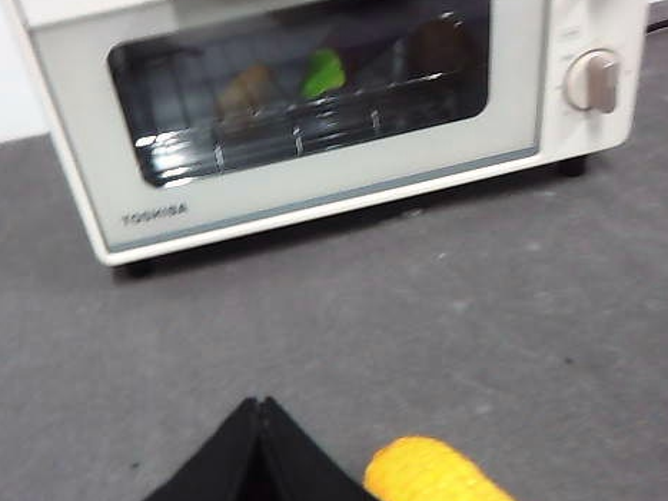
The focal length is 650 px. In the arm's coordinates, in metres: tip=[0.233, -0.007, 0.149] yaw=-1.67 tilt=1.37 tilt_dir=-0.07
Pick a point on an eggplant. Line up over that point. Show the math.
Eggplant: pixel (322, 75)
Spot straight below the gripper: below the picture
Error right in the picture ≈ 0.038 m
Error up in the picture ≈ 0.316 m
Picture right, in the arm's axes = (cos(yaw), sin(yaw)) = (cos(-1.67), sin(-1.67)) = (-0.099, -0.995)
Picture up, in the arm's axes = (-sin(yaw), cos(yaw)) = (0.995, -0.099)
Move = error right × picture right + error up × picture up = 0.038 × (-0.099, -0.995) + 0.316 × (0.995, -0.099) = (0.311, -0.069) m
Target = tip + move = (0.233, -0.007) + (0.311, -0.069) = (0.544, -0.076) m
Length of the move = √(0.311² + (-0.069)²) = 0.319 m
Already lined up (within 0.02 m)? 0.319 ≥ 0.02, so no
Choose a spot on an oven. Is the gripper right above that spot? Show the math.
Oven: pixel (328, 156)
Spot straight below the gripper: below the picture
Error right in the picture ≈ 0.035 m
Error up in the picture ≈ 0.307 m
Picture right, in the arm's axes = (cos(yaw), sin(yaw)) = (cos(-1.67), sin(-1.67)) = (-0.099, -0.995)
Picture up, in the arm's axes = (-sin(yaw), cos(yaw)) = (0.995, -0.099)
Move = error right × picture right + error up × picture up = 0.035 × (-0.099, -0.995) + 0.307 × (0.995, -0.099) = (0.302, -0.065) m
Target = tip + move = (0.233, -0.007) + (0.302, -0.065) = (0.535, -0.072) m
Length of the move = √(0.302² + (-0.065)²) = 0.309 m
Lined up (within 0.02 m)? 0.309 ≥ 0.02, so no
